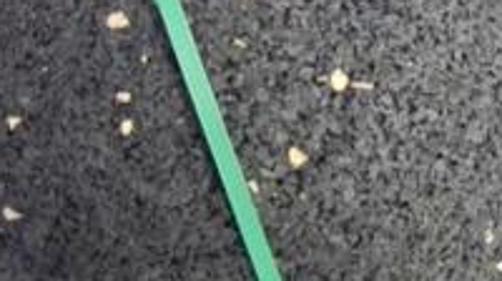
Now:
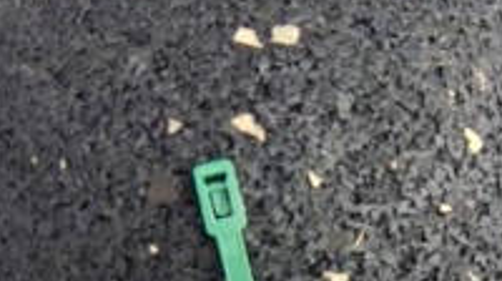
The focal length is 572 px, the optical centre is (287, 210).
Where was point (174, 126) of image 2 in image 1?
out of view
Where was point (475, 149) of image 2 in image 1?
out of view
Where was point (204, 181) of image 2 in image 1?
out of view
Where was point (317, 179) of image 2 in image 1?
out of view
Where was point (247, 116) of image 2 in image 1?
out of view
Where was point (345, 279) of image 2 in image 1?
out of view
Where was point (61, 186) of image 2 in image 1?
out of view
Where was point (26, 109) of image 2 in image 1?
out of view
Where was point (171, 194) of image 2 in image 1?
out of view
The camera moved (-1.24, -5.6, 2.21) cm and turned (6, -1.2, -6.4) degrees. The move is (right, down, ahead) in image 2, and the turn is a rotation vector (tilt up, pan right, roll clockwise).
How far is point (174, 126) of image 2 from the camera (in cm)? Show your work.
Match in image 1: out of view, so can't triangulate
Depth ≈ 11.9 cm
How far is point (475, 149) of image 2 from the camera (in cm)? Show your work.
Match in image 1: out of view, so can't triangulate
Depth ≈ 12.5 cm
